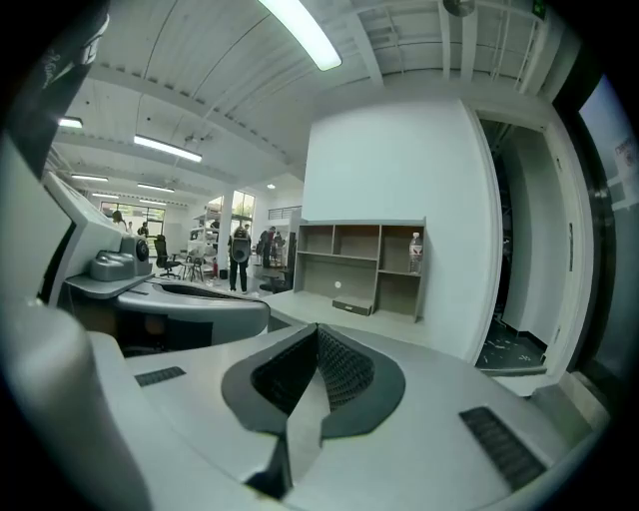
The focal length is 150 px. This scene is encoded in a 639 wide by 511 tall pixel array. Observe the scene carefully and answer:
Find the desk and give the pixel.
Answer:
(343,322)

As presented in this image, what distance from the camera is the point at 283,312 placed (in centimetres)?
79.6

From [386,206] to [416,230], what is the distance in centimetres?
26.4

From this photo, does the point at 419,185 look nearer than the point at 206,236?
Yes

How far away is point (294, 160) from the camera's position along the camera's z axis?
2.752 meters

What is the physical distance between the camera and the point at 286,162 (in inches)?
105.34

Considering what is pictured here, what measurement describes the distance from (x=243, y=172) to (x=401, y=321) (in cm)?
415.0

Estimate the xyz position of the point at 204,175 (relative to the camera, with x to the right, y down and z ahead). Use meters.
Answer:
(-2.775, -1.894, 2.887)

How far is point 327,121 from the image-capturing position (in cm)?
117.2

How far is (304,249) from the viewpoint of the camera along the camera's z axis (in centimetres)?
120.1

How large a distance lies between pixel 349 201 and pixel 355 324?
83.1 centimetres

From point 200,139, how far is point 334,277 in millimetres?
3160

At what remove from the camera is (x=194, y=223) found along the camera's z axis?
4.380m

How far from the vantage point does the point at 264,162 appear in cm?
277.7

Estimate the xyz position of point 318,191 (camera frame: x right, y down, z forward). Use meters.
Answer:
(-0.011, -0.525, 1.215)

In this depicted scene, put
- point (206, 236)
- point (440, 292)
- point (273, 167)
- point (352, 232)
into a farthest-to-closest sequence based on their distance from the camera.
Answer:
point (206, 236) → point (273, 167) → point (352, 232) → point (440, 292)

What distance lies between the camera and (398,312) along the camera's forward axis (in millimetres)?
864

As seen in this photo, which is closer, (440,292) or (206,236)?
(440,292)
